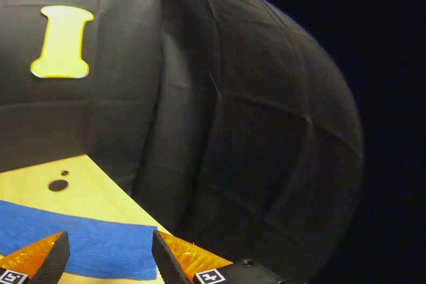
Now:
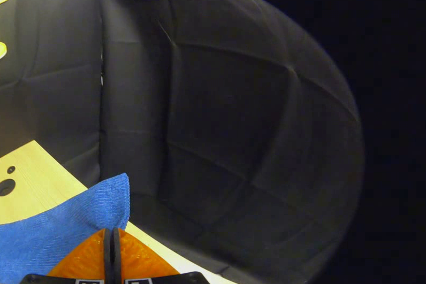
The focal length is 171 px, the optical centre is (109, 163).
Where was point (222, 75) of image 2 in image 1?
[252, 124]
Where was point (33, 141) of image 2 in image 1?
[85, 156]
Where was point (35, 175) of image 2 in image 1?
[88, 183]
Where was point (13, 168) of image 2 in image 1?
[66, 172]
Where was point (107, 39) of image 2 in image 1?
[164, 81]
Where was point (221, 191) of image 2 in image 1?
[235, 228]
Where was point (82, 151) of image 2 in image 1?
[122, 176]
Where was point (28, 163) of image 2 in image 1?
[82, 172]
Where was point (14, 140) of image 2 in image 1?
[69, 151]
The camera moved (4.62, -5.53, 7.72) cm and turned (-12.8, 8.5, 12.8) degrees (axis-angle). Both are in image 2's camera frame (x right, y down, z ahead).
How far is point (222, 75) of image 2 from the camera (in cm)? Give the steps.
In image 1: (252, 124)
Lens distortion: too large to triangulate
Estimated depth ≈ 32.4 cm
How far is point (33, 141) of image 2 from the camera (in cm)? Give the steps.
In image 1: (85, 156)
Lens distortion: too large to triangulate
Estimated depth ≈ 49.6 cm
